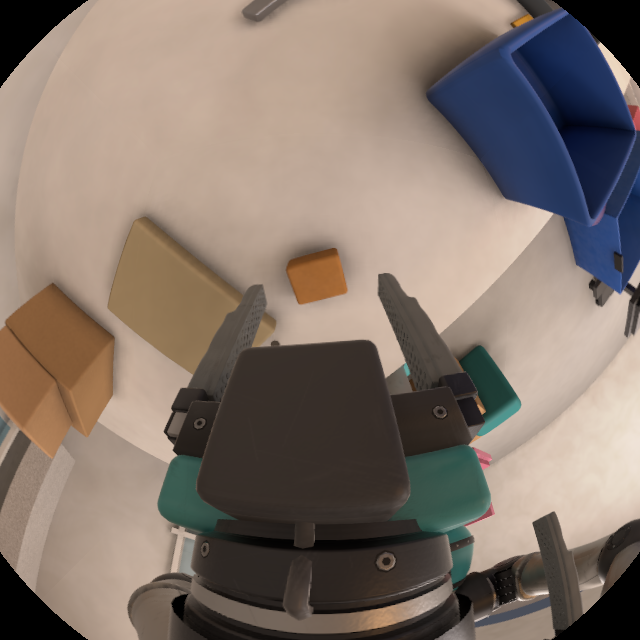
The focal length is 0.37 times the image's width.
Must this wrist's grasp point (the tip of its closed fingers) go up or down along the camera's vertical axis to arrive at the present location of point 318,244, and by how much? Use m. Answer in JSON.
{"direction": "up", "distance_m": 0.058}

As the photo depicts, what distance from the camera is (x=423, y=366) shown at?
8.6 cm

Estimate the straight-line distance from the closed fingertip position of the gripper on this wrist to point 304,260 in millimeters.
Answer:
77

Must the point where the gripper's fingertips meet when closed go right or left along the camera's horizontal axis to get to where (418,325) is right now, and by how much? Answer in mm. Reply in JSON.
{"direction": "right", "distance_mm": 45}

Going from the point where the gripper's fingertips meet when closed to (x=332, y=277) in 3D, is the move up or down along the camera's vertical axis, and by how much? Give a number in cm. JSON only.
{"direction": "up", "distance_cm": 2.0}

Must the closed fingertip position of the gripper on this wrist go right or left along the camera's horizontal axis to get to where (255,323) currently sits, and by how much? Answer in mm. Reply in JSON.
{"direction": "left", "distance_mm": 40}

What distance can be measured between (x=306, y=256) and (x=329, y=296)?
48 mm

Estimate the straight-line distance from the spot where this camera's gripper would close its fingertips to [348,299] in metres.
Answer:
0.12

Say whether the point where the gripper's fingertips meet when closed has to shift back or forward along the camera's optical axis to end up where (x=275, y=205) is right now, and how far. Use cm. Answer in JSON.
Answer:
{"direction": "forward", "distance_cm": 5.4}

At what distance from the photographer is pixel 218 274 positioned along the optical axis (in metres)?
0.26

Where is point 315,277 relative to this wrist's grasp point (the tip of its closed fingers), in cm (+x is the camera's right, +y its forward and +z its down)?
(-0.5, 6.7, -2.0)

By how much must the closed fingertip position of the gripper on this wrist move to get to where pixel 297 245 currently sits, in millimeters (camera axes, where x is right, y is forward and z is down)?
(-25, 78, -57)

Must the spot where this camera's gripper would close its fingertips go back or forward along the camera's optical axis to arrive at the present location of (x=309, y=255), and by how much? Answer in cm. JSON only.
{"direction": "forward", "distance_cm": 7.5}

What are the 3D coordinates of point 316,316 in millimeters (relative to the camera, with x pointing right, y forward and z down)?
(-4, 294, -4)

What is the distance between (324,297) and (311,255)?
4.6 centimetres

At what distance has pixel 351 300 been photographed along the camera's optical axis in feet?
0.93

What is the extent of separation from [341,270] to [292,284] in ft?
0.17

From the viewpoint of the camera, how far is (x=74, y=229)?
206mm

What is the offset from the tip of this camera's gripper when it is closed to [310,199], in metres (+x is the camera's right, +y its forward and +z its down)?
(-0.010, 0.051, -0.099)

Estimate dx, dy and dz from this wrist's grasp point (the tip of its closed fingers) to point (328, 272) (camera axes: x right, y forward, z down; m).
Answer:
(0.008, 0.064, -0.025)
